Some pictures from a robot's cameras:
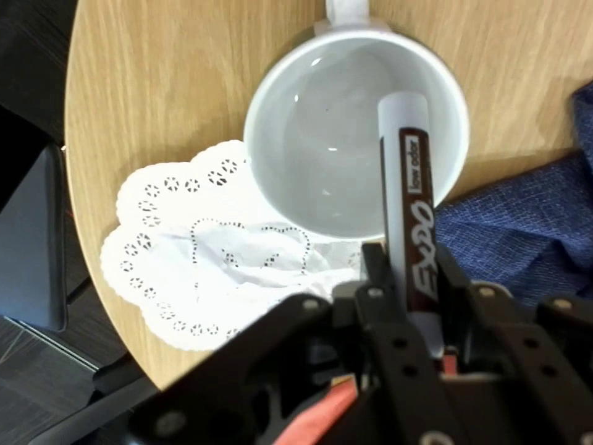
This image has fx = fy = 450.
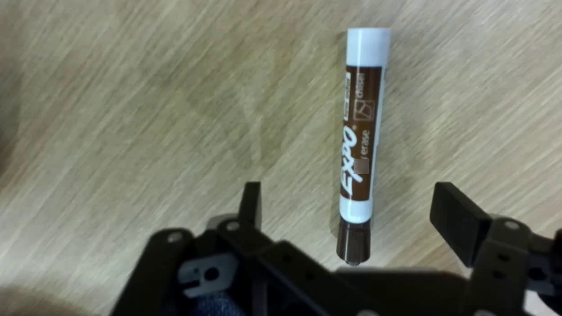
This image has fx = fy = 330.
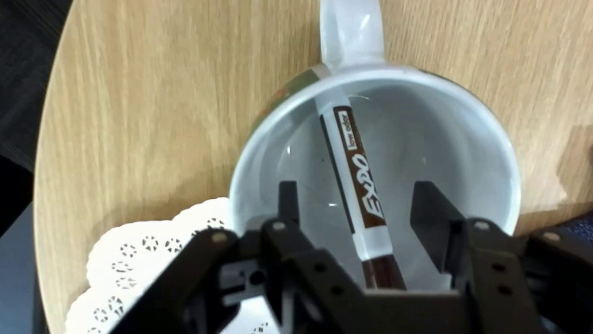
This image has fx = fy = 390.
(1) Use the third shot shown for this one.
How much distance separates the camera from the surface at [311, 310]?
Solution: I'd estimate 3.4 inches.
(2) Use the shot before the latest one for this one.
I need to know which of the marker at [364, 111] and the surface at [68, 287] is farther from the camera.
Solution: The more distant is the surface at [68, 287].
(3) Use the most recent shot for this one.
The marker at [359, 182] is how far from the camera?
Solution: Roughly 7.5 inches.
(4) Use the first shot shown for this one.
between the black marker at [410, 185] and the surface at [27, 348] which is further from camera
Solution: The surface at [27, 348] is the more distant one.
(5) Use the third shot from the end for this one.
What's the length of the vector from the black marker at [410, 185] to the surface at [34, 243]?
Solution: My estimate is 28.0 inches.
